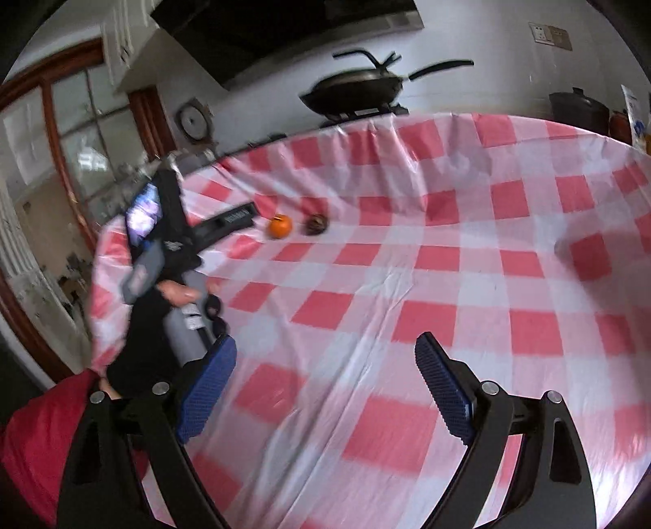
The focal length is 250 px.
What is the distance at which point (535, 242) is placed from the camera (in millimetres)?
253

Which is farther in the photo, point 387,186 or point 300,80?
point 300,80

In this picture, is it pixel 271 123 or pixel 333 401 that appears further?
pixel 271 123

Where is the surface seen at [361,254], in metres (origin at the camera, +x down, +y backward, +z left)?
(-0.023, -0.352, -0.050)

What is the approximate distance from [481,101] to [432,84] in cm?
19.1

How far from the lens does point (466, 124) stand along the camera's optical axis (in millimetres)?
261

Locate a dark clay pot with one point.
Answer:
[578, 108]

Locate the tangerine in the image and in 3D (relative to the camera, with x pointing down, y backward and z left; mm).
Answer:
(280, 226), at (-79, -448, 84)

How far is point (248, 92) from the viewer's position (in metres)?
0.936

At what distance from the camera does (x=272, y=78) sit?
859 millimetres

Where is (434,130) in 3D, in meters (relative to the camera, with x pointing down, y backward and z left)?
(-0.196, -0.291, -0.152)

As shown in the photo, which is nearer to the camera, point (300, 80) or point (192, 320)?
point (192, 320)

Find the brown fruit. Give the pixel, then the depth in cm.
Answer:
(316, 224), 43.2 cm

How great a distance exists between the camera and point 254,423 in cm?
17.7

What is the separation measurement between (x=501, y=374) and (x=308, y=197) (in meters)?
0.406

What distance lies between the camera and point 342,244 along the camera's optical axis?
38.9 centimetres

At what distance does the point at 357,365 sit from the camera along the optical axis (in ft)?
0.674

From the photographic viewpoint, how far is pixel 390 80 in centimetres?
47.8

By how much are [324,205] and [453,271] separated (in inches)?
10.22

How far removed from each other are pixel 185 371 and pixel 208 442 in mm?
151
